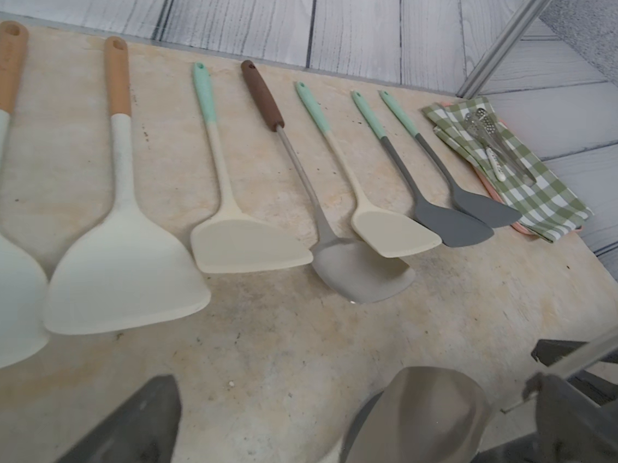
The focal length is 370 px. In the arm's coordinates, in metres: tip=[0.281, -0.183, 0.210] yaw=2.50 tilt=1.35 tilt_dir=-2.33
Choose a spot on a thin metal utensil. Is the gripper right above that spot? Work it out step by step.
Thin metal utensil: pixel (358, 274)
Going straight down, the gripper lands: below the picture
Offset right in the picture: about 0.101 m
Offset up in the picture: about 0.168 m
Picture right, in the arm's axes = (cos(yaw), sin(yaw)) = (cos(2.50), sin(2.50)) = (-0.801, 0.598)
Picture up, in the arm's axes = (-sin(yaw), cos(yaw)) = (-0.598, -0.801)
Move = offset right * picture right + offset up * picture up = 0.101 * (-0.801, 0.598) + 0.168 * (-0.598, -0.801) = (-0.181, -0.074) m
New position = tip + move = (0.281, -0.183) + (-0.181, -0.074) = (0.100, -0.257) m
Distance to move = sqrt((-0.181)^2 + (-0.074)^2) = 0.196 m
Lined up (within 0.02 m)? 0.196 >= 0.02, so no
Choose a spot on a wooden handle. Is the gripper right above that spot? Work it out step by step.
Wooden handle: pixel (261, 94)
Going straight down, the gripper lands: below the picture
Offset right in the picture: about -0.034 m
Offset up in the picture: about 0.379 m
Picture right, in the arm's axes = (cos(yaw), sin(yaw)) = (cos(2.50), sin(2.50)) = (-0.801, 0.598)
Picture up, in the arm's axes = (-sin(yaw), cos(yaw)) = (-0.598, -0.801)
Move = offset right * picture right + offset up * picture up = -0.034 * (-0.801, 0.598) + 0.379 * (-0.598, -0.801) = (-0.199, -0.324) m
New position = tip + move = (0.281, -0.183) + (-0.199, -0.324) = (0.082, -0.507) m
Distance to move = sqrt((-0.199)^2 + (-0.324)^2) = 0.380 m
Lined up (within 0.02 m)? 0.380 >= 0.02, so no
